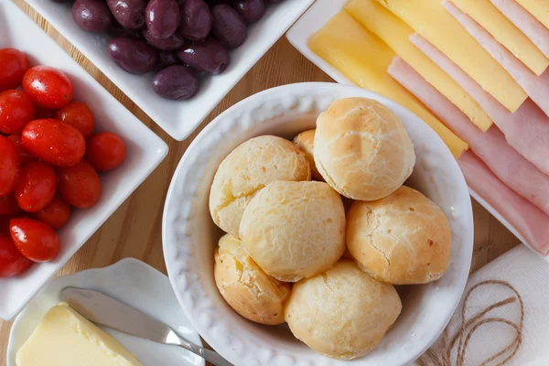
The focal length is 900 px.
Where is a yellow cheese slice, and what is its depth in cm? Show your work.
Location: (372, 69)
Opposite edges: (325, 26), (466, 149)
Size in the image = sqrt((466 - 325)^2 + (149 - 26)^2) = 187 px
True size: about 9.9 cm
Depth = focal length * true size / size in the image = 900 * 9.9 / 187 = 47.6 cm
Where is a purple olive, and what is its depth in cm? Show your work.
Location: (206, 56)
Opposite edges: (177, 52), (230, 59)
Size in the image = sqrt((230 - 177)^2 + (59 - 52)^2) = 53 px
True size: about 2.7 cm
Depth = focal length * true size / size in the image = 900 * 2.7 / 53 = 45.8 cm
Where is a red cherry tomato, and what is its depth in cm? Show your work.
Location: (54, 142)
Opposite edges: (23, 132), (84, 152)
Size in the image = sqrt((84 - 23)^2 + (152 - 132)^2) = 64 px
True size: about 3.2 cm
Depth = focal length * true size / size in the image = 900 * 3.2 / 64 = 45.0 cm
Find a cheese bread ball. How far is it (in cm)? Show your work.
Location: (342, 311)
Opposite edges: (285, 316), (401, 306)
Size in the image = sqrt((401 - 285)^2 + (316 - 306)^2) = 116 px
True size: about 5.2 cm
Depth = focal length * true size / size in the image = 900 * 5.2 / 116 = 40.3 cm
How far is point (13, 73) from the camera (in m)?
0.472
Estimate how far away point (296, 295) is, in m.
0.409
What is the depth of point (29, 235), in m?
0.452
